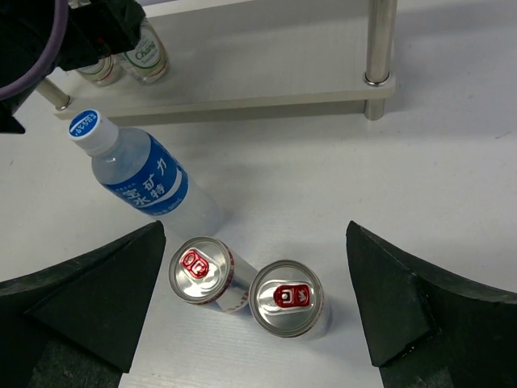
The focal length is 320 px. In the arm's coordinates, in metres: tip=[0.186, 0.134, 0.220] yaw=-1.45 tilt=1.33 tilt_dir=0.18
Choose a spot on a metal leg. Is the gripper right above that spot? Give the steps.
Metal leg: pixel (381, 73)
Where the gripper would land: (290, 271)
Offset right in the picture ~ 0.098 m
Offset up in the picture ~ 0.221 m
Picture right, in the arm's axes = (cos(yaw), sin(yaw)) = (cos(-1.45), sin(-1.45)) = (0.121, -0.993)
Picture up, in the arm's axes = (-sin(yaw), cos(yaw)) = (0.993, 0.121)
Move = offset right * picture right + offset up * picture up = 0.098 * (0.121, -0.993) + 0.221 * (0.993, 0.121) = (0.231, -0.071) m
Target = tip + move = (0.186, 0.134) + (0.231, -0.071) = (0.417, 0.063) m
Length of the move = sqrt(0.231**2 + (-0.071)**2) = 0.242 m
Lined up (within 0.02 m)? 0.242 >= 0.02, so no
